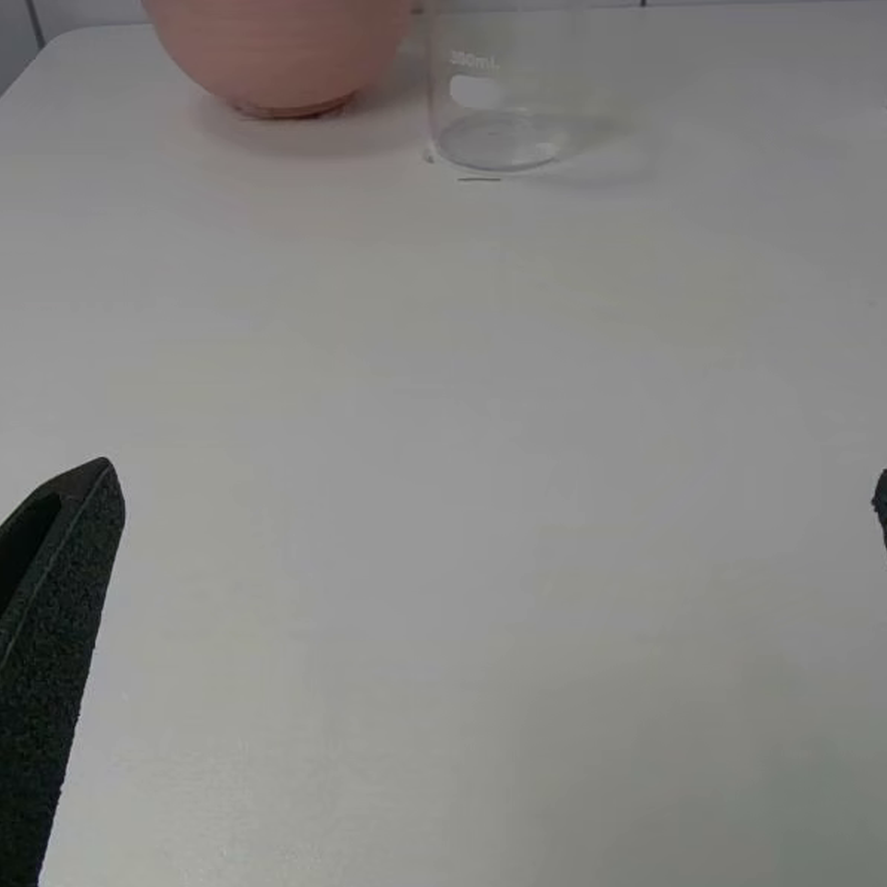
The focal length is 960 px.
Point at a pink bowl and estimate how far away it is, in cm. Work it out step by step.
Location: (285, 49)
Opposite edges: (168, 52), (395, 52)
Size in the image = 395 - 168 = 227 px
Real size: about 11.4 cm
Depth = focal length * real size / size in the image = 960 * 11.4 / 227 = 48.2 cm
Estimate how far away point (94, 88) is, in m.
0.546
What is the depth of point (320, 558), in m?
0.285
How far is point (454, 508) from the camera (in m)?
0.297
